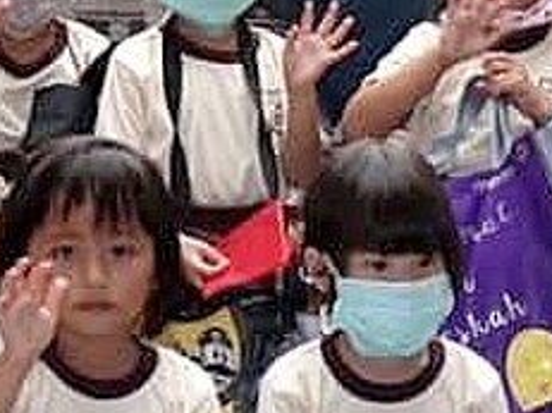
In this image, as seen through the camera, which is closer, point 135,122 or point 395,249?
point 395,249

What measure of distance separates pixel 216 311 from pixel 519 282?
464 millimetres

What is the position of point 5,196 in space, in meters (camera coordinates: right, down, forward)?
(-0.40, -0.01, 3.91)

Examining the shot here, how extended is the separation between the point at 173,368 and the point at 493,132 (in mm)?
749

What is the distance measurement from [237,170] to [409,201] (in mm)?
757

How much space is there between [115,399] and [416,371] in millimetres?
413

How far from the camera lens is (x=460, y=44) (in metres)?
4.09

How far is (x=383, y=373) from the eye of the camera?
140 inches

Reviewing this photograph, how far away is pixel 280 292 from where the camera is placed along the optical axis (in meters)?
4.04

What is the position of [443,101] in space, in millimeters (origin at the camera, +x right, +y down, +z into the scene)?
(268, -168, 4171)

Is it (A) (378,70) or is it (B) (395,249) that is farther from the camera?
(A) (378,70)

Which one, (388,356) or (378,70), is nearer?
(388,356)

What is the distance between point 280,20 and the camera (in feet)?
16.1

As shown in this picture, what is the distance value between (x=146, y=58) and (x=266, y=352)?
571 millimetres

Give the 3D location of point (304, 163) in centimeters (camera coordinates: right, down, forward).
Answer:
(5, -7, 417)

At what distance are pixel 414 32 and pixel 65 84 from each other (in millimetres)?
585

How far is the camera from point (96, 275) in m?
3.52

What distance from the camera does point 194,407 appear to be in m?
3.58

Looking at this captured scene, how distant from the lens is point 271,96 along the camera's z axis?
4.28 m

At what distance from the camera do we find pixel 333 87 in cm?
467

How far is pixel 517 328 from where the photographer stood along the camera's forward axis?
3.95m
